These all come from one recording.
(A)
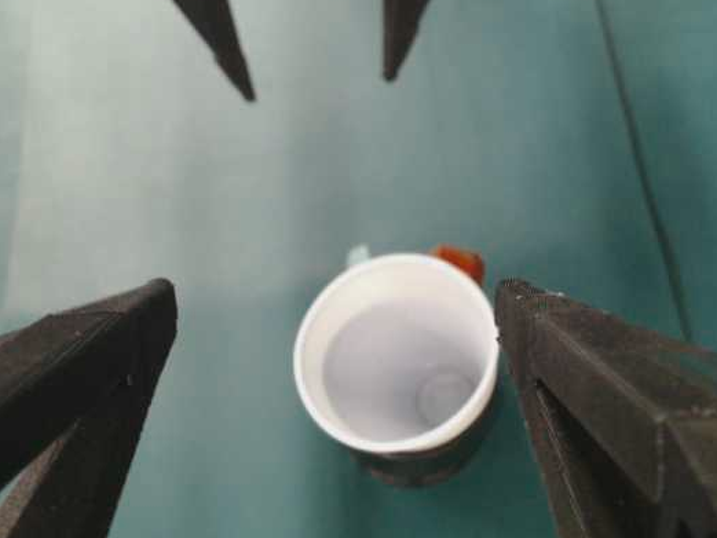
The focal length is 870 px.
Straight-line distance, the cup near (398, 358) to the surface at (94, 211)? About 195 mm, straight-line.
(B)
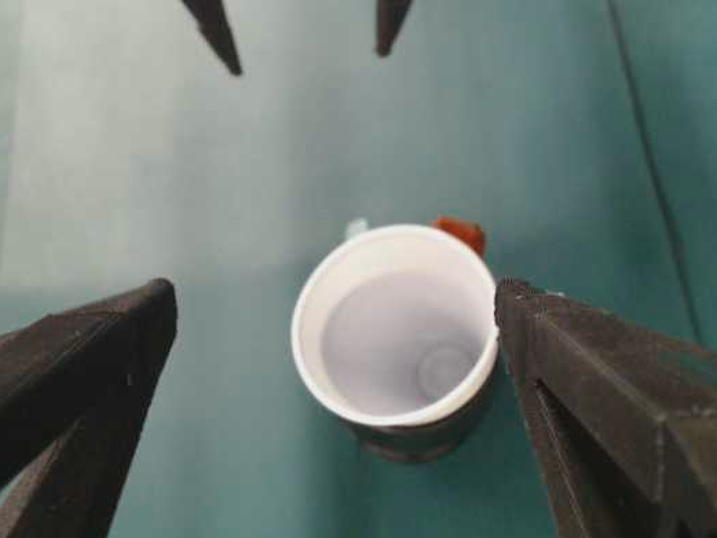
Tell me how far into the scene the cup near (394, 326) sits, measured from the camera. 379 mm or so.
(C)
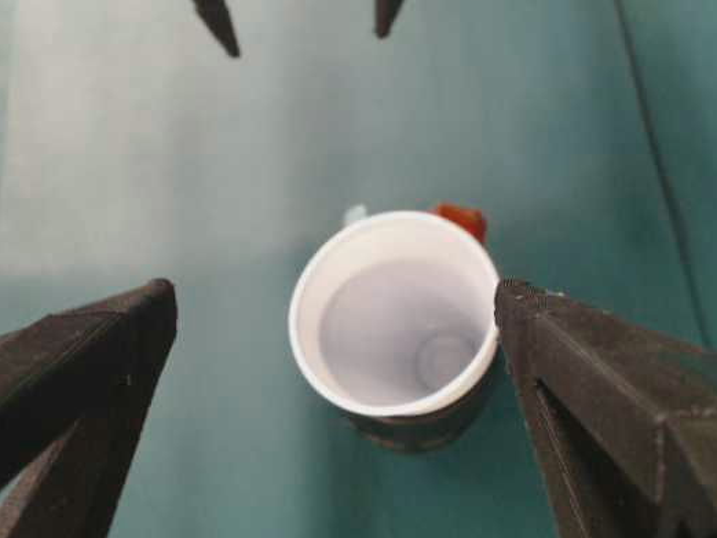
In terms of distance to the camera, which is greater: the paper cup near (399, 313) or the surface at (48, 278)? That would be the surface at (48, 278).
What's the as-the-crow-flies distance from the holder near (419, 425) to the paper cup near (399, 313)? roughly 51 mm
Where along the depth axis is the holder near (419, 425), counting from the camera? The holder near (419, 425) sits about 352 mm away.
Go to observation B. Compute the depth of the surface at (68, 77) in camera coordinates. Depth: 496 mm.
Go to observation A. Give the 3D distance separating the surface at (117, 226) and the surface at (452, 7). Roughly 233 mm in a straight line.
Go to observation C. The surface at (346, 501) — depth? Depth: 375 mm.
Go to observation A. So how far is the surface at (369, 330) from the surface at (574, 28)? About 245 mm apart.
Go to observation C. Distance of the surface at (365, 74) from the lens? Roughly 468 mm.
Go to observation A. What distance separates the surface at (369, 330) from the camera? The depth is 371 mm.
